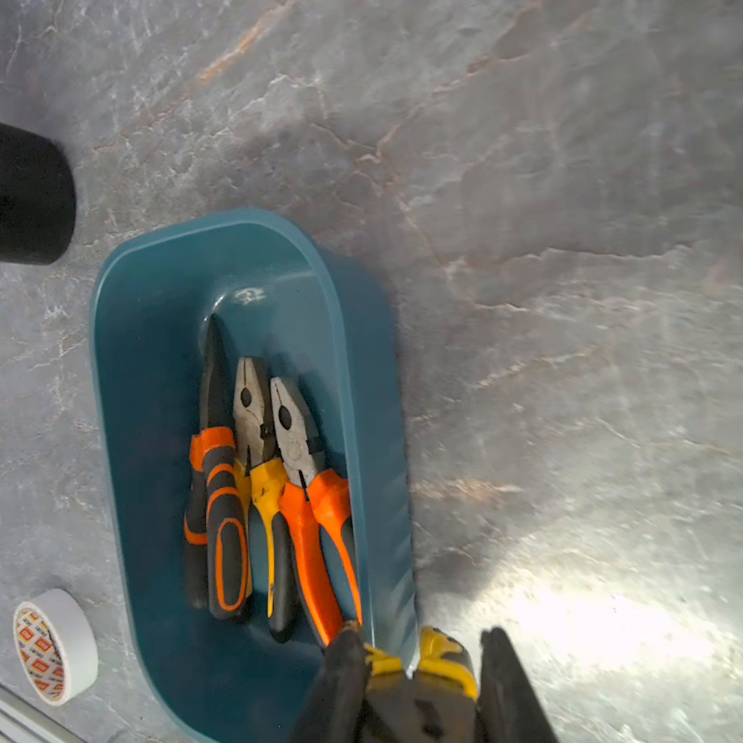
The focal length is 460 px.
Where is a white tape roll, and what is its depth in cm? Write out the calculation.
Position in the image: (53, 631)
Endpoints: (32, 599), (79, 692)
Size in pixels = sqrt((79 - 32)**2 + (692 - 599)**2) = 104 px
Physical size ~ 8.7 cm
Distance = focal length * physical size / size in pixels = 460 * 8.7 / 104 = 38.5 cm
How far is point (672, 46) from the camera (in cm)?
17.2
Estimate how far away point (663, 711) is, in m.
0.20
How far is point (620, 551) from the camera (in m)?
0.20
